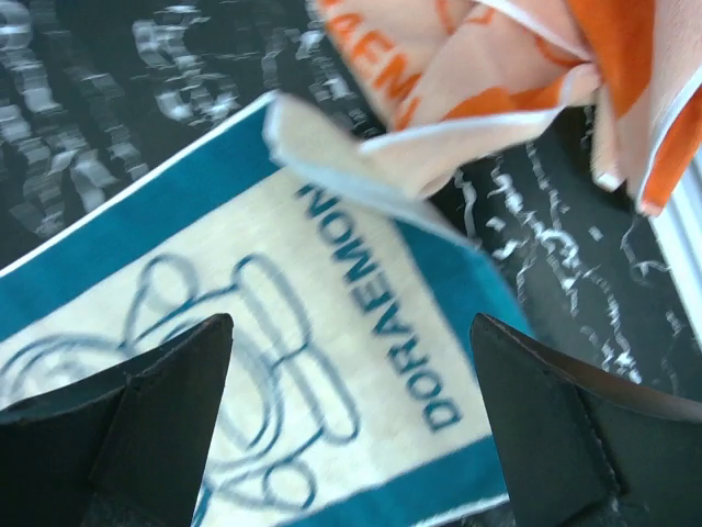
Gripper aimed at the towel at (466, 79), within 30 mm?
=> nope
How much farther forward along the approach axis is the towel at (466, 79) than the fingertips?
=> 161 mm
